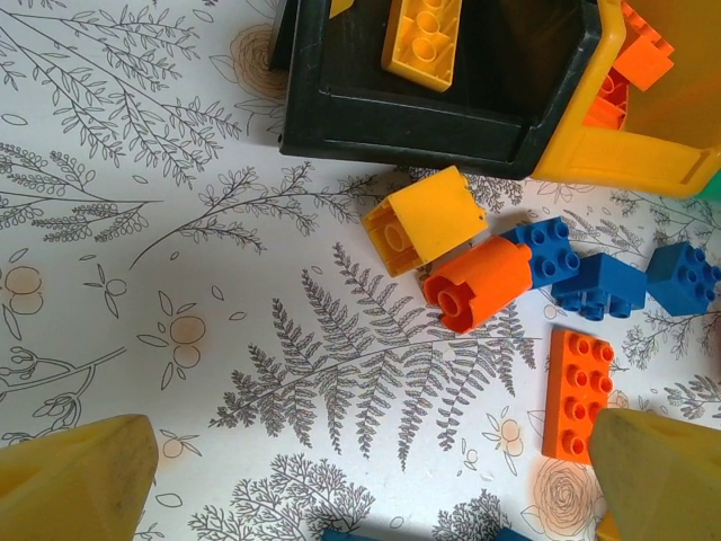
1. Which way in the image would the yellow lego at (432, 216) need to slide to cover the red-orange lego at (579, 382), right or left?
right
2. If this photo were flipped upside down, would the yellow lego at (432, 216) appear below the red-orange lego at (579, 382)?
yes
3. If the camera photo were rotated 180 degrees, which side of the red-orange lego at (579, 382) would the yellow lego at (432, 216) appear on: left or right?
right
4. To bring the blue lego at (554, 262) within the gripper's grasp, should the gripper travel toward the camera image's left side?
no
